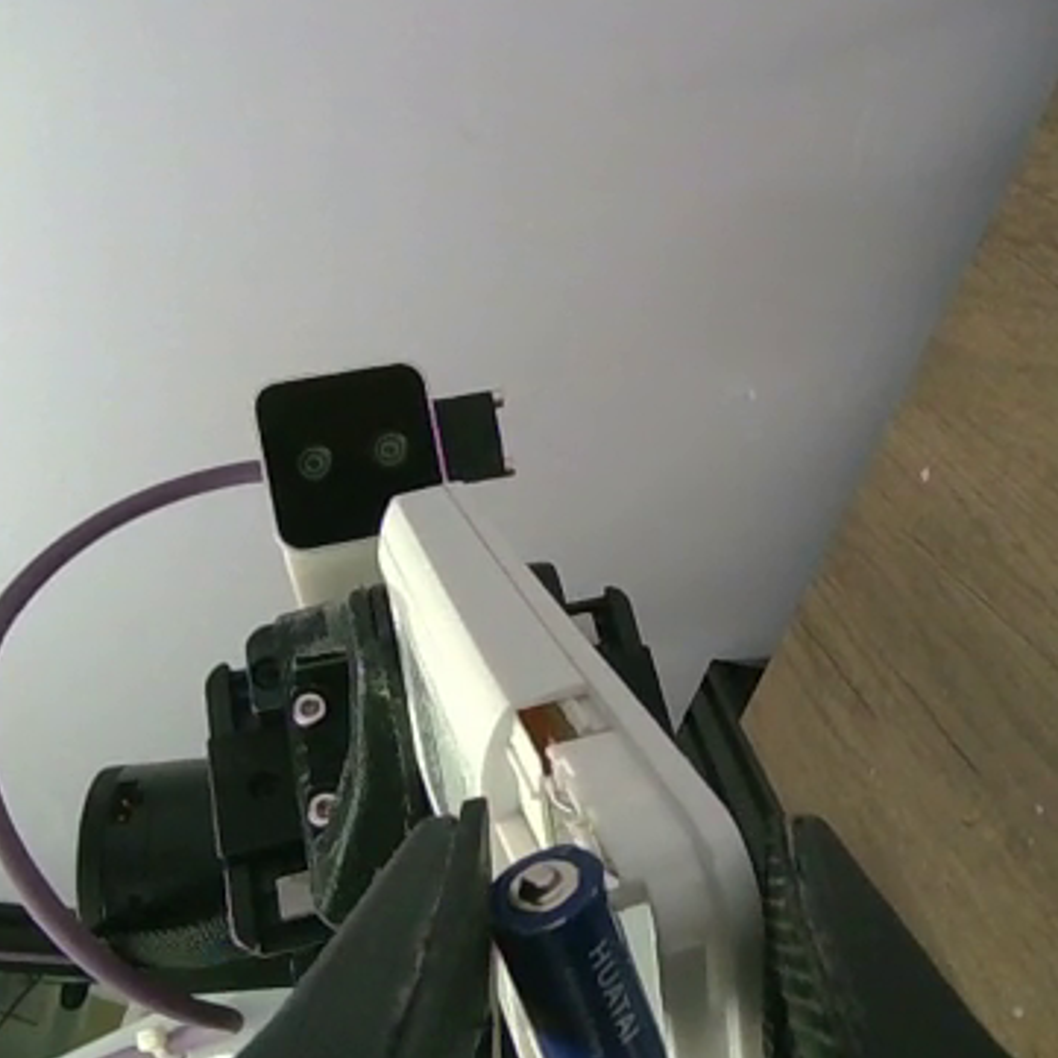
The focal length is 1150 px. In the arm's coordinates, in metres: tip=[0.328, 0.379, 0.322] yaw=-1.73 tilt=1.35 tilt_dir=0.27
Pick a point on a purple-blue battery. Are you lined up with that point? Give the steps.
Purple-blue battery: pixel (564, 953)
Spot straight below the gripper: (672, 884)
Offset right in the picture ~ 0.000 m
Offset up in the picture ~ -0.007 m
Picture right, in the arm's axes = (cos(yaw), sin(yaw)) = (cos(-1.73), sin(-1.73)) = (-0.159, -0.987)
Picture up, in the arm's axes = (-sin(yaw), cos(yaw)) = (0.987, -0.159)
Move = offset right * picture right + offset up * picture up = 0.000 * (-0.159, -0.987) + (-0.007) * (0.987, -0.159) = (-0.007, 0.001) m
New position = tip + move = (0.328, 0.379) + (-0.007, 0.001) = (0.321, 0.380) m
Length of the move = sqrt((-0.007)**2 + 0.001**2) = 0.007 m
Lined up (within 0.02 m)? 0.007 < 0.02, so yes
